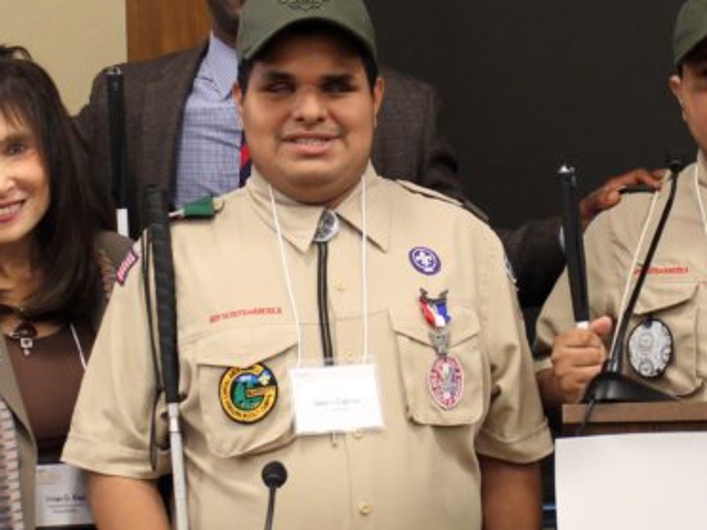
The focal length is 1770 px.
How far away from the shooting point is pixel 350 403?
2425 mm

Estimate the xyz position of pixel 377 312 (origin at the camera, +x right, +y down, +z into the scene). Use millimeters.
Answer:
(34, 68, 2524)

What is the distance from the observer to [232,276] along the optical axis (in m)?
2.54

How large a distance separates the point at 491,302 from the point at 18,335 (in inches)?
28.2

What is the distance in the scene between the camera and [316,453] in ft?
8.00

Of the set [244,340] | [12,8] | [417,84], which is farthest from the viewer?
[12,8]

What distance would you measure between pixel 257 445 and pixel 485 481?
404mm

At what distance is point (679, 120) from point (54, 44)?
4.66 feet

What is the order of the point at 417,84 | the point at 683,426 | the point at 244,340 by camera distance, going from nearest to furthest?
1. the point at 683,426
2. the point at 244,340
3. the point at 417,84

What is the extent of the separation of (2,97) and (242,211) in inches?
16.4

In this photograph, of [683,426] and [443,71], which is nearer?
[683,426]

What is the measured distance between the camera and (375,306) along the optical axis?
2.53m

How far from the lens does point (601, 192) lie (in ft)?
9.88

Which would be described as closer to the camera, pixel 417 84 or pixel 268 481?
pixel 268 481

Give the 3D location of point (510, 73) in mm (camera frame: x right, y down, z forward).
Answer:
(358, -439, 4082)

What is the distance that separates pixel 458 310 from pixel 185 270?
15.7 inches

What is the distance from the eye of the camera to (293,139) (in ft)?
8.42

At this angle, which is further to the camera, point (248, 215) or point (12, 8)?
point (12, 8)

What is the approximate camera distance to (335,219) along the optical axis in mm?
2590

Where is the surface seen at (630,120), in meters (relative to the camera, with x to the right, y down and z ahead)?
(0.63, -0.33, 4.05)

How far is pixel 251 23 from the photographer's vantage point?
8.53 feet

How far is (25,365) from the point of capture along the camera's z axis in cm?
265

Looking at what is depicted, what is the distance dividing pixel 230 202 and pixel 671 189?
2.13 feet
